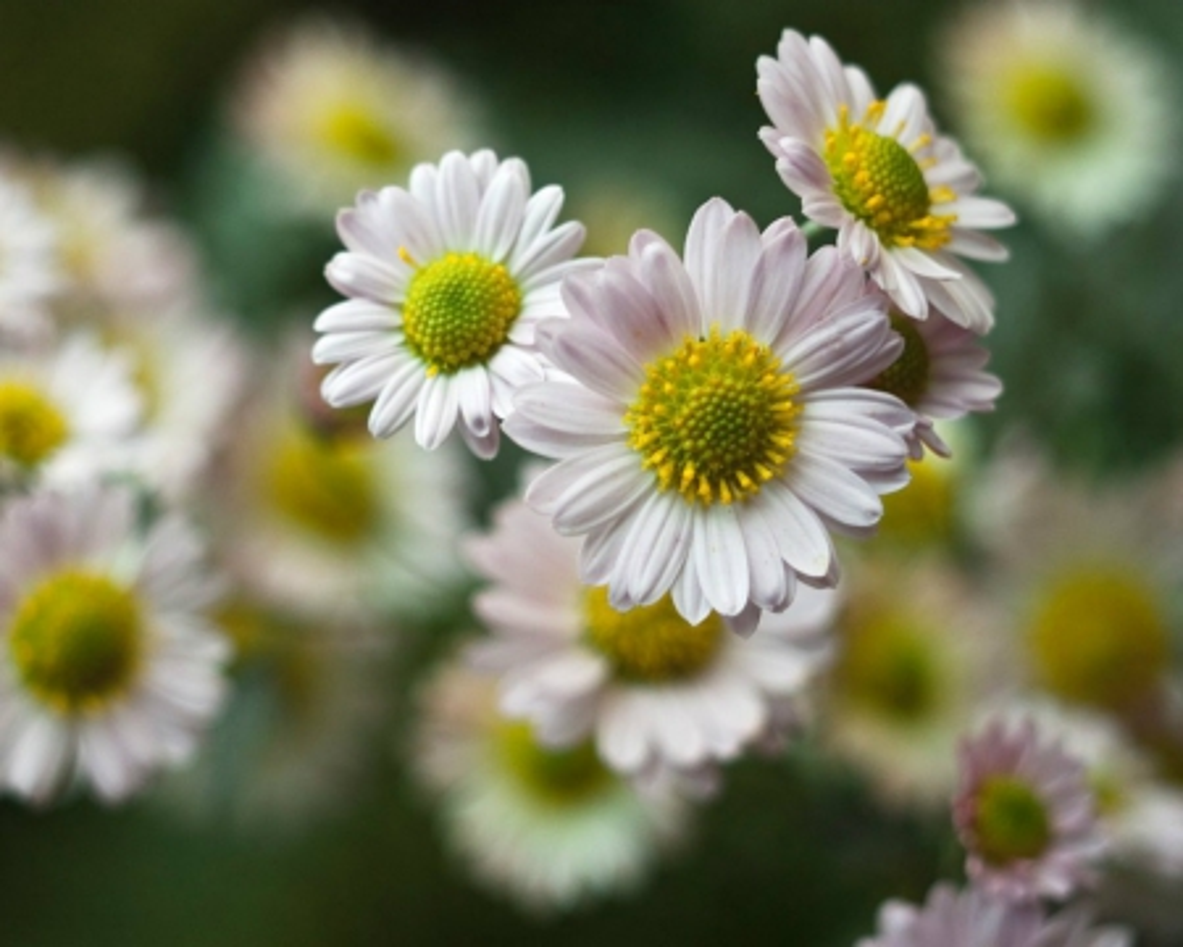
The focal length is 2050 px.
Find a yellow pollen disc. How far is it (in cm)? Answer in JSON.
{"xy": [716, 419], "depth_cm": 20.3}
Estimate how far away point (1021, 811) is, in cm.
22.3
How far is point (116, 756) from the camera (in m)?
0.24
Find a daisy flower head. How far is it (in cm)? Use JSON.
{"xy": [716, 416], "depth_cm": 20.3}
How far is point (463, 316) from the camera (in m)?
0.21
